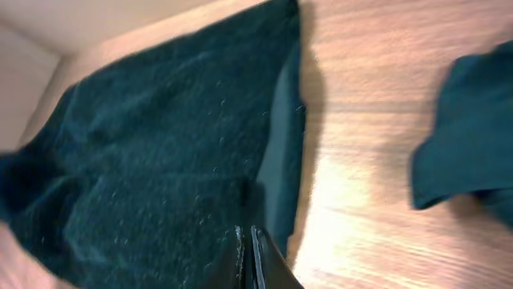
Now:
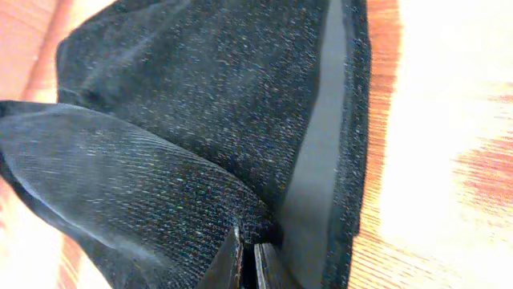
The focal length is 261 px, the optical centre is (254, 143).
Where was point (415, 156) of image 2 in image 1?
[355, 151]
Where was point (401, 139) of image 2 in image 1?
[346, 141]
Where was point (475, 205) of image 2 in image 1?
[392, 176]
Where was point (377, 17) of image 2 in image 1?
[324, 66]
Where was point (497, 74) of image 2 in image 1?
[395, 97]
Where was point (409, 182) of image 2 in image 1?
[353, 168]
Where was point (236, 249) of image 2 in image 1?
on the gripper
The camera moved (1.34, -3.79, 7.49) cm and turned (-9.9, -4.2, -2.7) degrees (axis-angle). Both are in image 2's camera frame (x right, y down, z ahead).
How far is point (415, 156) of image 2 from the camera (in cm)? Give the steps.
Match in image 1: (355, 151)
Lens distortion: small
Corrected for the turn = (355, 151) rotated by (9.9, 4.2, 2.7) degrees = (379, 111)
Disparity in y = 111 − 156 = -45 px
Pixels from centre = 111 − 143 = -32 px
Depth = (focal length × move down − pixels from centre × move ahead) / disparity = (261 × (-3.79) − (-32) × 7.49) / (-45) = (-989.19 − (-239.68)) / (-45) = -749.51 / (-45) = 16.7 cm
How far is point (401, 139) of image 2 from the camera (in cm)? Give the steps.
Match in image 1: (346, 141)
Lens distortion: small
Corrected for the turn = (346, 141) rotated by (9.9, 4.2, 2.7) degrees = (371, 100)
Disparity in y = 100 − 139 = -39 px
Pixels from centre = 100 − 143 = -43 px
Depth = (focal length × move down − pixels from centre × move ahead) / disparity = (261 × (-3.79) − (-43) × 7.49) / (-39) = (-989.19 − (-322.07)) / (-39) = -667.12 / (-39) = 17.1 cm
